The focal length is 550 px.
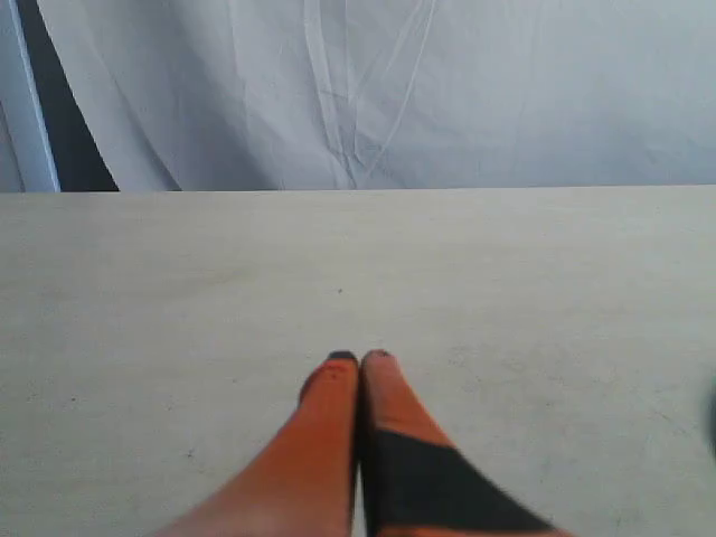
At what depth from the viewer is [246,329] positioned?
424 millimetres

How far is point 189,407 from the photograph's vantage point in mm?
352

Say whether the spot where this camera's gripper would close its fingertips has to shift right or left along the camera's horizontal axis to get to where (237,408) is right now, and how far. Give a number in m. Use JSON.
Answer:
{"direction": "left", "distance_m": 0.077}

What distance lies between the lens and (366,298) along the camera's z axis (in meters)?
0.47

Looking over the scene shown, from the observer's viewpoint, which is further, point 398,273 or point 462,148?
point 462,148

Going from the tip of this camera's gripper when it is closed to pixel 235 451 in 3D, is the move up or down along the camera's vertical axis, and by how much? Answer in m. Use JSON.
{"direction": "down", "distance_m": 0.090}

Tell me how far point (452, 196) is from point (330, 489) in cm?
62.1

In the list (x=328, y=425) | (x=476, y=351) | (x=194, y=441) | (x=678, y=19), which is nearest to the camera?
(x=328, y=425)

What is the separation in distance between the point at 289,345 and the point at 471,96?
0.45 meters

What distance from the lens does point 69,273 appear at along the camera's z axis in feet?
1.59

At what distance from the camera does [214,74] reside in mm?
682

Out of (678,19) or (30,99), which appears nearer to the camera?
(678,19)

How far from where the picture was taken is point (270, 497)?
0.07 metres

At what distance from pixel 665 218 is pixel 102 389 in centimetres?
60.6

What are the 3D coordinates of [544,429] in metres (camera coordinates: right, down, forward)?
(0.119, 0.117, 0.350)

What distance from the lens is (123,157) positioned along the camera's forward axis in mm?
727

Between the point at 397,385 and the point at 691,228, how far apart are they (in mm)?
639

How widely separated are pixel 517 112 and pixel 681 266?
0.938 ft

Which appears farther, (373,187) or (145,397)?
(373,187)

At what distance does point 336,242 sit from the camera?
552mm

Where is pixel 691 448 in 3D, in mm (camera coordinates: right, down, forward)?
(206, 126, 341)

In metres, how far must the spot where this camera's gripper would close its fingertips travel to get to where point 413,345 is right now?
0.30

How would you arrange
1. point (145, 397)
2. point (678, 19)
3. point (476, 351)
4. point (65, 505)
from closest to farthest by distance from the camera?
point (65, 505), point (145, 397), point (476, 351), point (678, 19)

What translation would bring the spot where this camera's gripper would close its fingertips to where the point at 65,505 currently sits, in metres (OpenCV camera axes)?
(-0.153, 0.104, 0.170)

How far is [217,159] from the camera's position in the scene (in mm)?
733

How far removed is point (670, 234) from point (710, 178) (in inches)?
10.61

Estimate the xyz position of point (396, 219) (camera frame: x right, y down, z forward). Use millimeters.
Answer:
(44, -26, 605)
